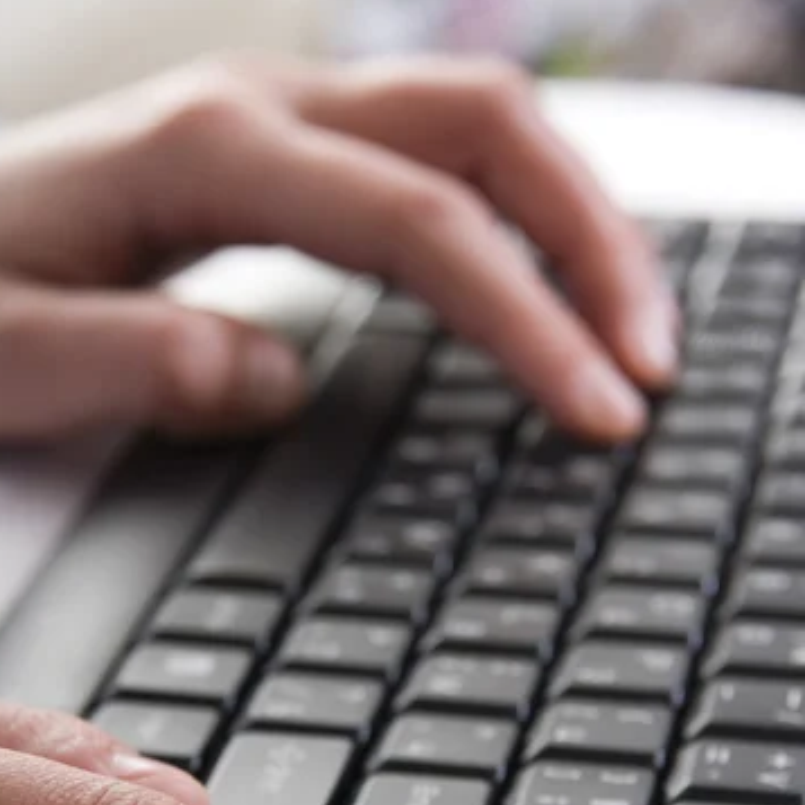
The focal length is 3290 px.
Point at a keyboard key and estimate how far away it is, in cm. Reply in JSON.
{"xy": [310, 474], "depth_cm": 59.4}
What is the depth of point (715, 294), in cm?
66.5
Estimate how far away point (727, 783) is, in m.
0.487
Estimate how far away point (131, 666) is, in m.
0.524
